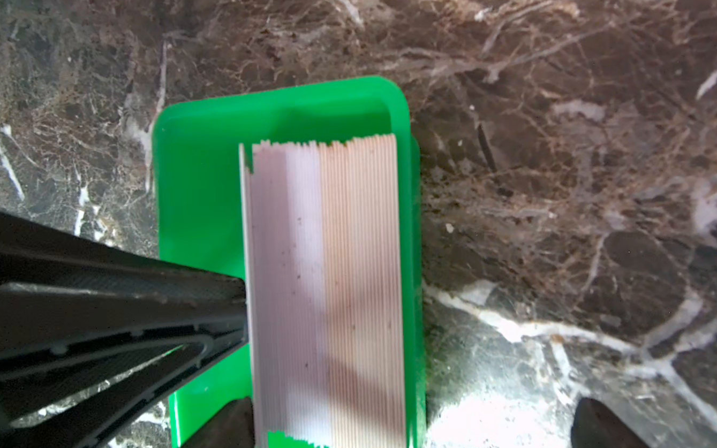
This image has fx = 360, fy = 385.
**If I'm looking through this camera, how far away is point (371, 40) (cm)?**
It's about 13.9 centimeters away.

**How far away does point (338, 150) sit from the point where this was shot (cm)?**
10.1 centimeters from the camera.

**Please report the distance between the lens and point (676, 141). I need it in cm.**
9.6 centimeters.

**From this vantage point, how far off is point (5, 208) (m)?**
Maybe 0.264 meters.

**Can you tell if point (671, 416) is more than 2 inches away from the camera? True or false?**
True.

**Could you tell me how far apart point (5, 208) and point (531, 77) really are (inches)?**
It's about 12.6 inches.

